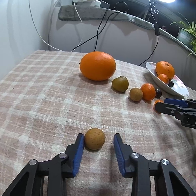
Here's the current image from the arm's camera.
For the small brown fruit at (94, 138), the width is 0.9 inches.
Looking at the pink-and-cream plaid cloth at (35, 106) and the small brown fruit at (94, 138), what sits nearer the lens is the small brown fruit.
